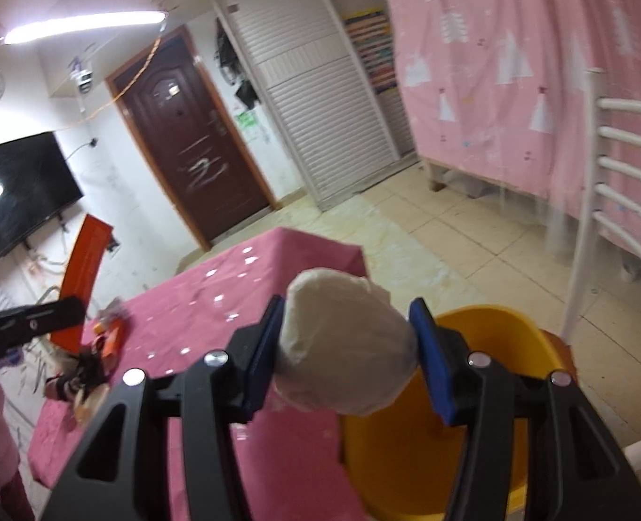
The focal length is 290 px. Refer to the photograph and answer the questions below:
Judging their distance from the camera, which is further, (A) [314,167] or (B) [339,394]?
(A) [314,167]

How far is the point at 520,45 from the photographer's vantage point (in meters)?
0.624

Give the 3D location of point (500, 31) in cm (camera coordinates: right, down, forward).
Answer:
(66.3, -85.4, 66.7)

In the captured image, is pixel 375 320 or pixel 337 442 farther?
pixel 337 442

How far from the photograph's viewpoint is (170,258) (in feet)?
8.459

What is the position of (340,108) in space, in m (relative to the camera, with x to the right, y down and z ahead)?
(0.129, -1.097, 1.887)

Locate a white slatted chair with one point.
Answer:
(634, 240)

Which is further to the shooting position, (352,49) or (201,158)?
(201,158)

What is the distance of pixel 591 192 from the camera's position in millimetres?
225

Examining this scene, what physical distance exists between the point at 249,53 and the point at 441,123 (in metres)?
1.357

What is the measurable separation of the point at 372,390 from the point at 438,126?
1.524 meters

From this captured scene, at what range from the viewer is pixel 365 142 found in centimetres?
205.5

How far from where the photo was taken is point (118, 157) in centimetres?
211.9

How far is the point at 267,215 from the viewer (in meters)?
2.776

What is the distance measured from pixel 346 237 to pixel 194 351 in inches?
62.38

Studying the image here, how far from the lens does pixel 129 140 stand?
2.094 m

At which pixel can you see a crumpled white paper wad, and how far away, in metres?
[342, 344], 0.096 metres

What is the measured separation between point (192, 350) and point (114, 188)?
2.503 metres

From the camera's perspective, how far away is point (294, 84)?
173.5 centimetres
